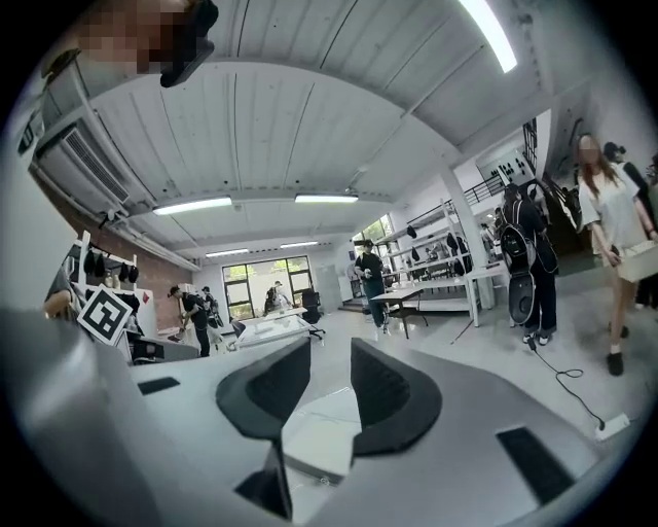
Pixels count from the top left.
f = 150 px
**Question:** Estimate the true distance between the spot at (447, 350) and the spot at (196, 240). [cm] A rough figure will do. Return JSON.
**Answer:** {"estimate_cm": 547}

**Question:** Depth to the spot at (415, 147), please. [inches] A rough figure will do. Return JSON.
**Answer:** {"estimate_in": 83}

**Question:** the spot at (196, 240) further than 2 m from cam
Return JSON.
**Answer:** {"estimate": true}

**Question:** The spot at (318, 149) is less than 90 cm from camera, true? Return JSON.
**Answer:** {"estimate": false}

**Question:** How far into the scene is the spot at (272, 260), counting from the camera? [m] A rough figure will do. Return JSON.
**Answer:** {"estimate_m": 5.05}

